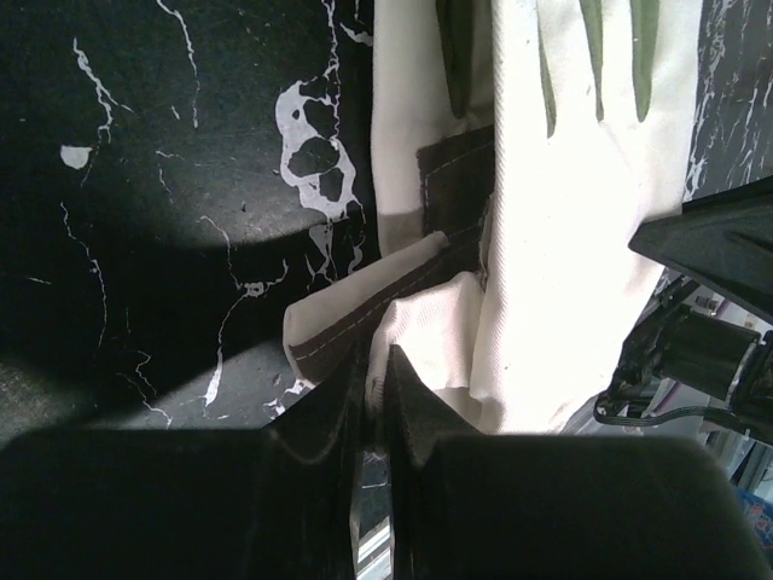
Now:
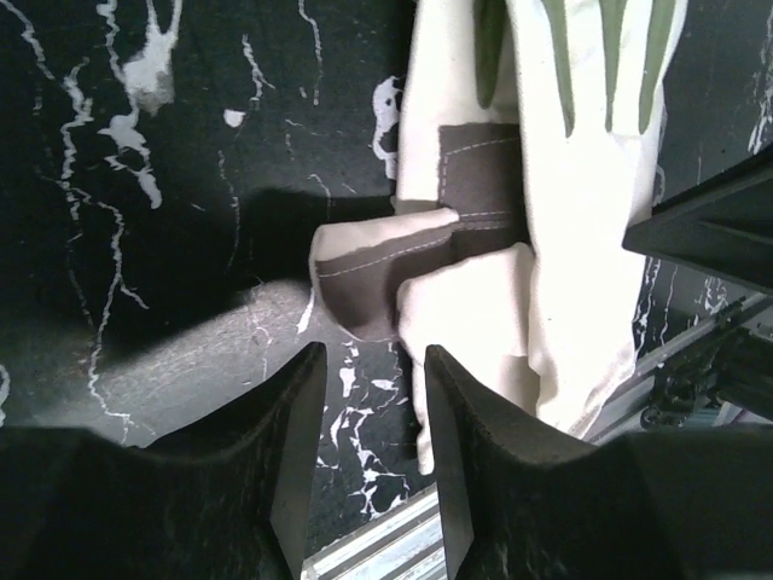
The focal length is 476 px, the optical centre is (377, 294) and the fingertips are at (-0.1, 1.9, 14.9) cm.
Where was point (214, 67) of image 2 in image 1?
[31, 88]
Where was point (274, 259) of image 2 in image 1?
[162, 326]
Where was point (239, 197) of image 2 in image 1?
[99, 259]
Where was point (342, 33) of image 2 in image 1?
[223, 28]
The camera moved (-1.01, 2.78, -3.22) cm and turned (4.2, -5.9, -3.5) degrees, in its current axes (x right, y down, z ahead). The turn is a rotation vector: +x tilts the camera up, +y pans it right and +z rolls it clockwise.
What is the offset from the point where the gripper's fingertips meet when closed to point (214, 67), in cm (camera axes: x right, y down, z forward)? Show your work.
In image 1: (31, 88)
Lens distortion: small
Corrected for the turn = (31, 88) rotated by (-4.2, 5.9, 3.5) degrees = (120, 122)
Shift in x = 120 - 214 = -94 px
Pixels from centre = 120 - 377 = -257 px
Depth = (focal length · move right - pixels from centre · move ahead) / shift = (476 · (-1.01) - (-257) · (-3.22)) / (-94) = (-480.76 - 827.54) / (-94) = -1308.3 / (-94) = 13.9 cm
Right of the camera = (x - centre x) · depth / focal length = (214 - 377) · 13.9 / 476 = -4.8 cm
Down from the camera = (y - centre y) · depth / focal length = (67 - 294) · 13.9 / 476 = -6.6 cm
Offset = (right, down, depth) - fingertips = (-4.8, -6.6, 13.9) - (-0.1, 1.9, 14.9) = (-4.7, -8.5, -1.0) cm
If I closed now, would that point be between the fingertips? no
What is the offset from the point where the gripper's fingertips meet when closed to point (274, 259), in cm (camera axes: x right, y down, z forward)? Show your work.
In image 1: (162, 326)
Lens distortion: small
Corrected for the turn = (162, 326) rotated by (-4.2, 5.9, 3.5) degrees = (215, 348)
Shift in y = 348 - 259 = 89 px
Pixels from centre = 348 - 294 = 54 px
Depth = (focal length · move down - pixels from centre · move ahead) / shift = (476 · 2.78 - 54 · (-3.22)) / 89 = (1323.28 - (-173.88)) / 89 = 1497.16 / 89 = 16.8 cm
Right of the camera = (x - centre x) · depth / focal length = (274 - 377) · 16.8 / 476 = -3.6 cm
Down from the camera = (y - centre y) · depth / focal length = (259 - 294) · 16.8 / 476 = -1.2 cm
Offset = (right, down, depth) - fingertips = (-3.6, -1.2, 16.8) - (-0.1, 1.9, 14.9) = (-3.5, -3.1, 1.9) cm
If I closed now, would that point be between the fingertips? no
